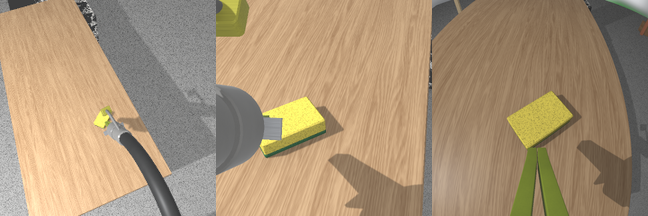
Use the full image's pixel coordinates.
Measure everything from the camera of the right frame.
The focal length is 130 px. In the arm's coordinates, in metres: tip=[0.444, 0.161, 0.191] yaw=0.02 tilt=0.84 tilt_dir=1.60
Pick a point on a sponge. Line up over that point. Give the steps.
Sponge: pixel (539, 120)
Going straight down, the gripper lands at: (535, 158)
Offset right in the picture ≈ 0.007 m
Offset up in the picture ≈ 0.064 m
Picture right, in the arm's axes = (cos(yaw), sin(yaw)) = (cos(0.02), sin(0.02)) = (1.000, 0.020)
Picture up, in the arm's axes = (-sin(yaw), cos(yaw)) = (-0.020, 1.000)
Move = offset right · picture right + offset up · picture up = 0.007 · (1.000, 0.020) + 0.064 · (-0.020, 1.000) = (0.006, 0.064) m
Goal = tip + move = (0.444, 0.161) + (0.006, 0.064) = (0.450, 0.225) m
Distance to move = √(0.006² + 0.064²) = 0.064 m
Lined up before moving (within 0.02 m)? 0.064 ≥ 0.02, so no
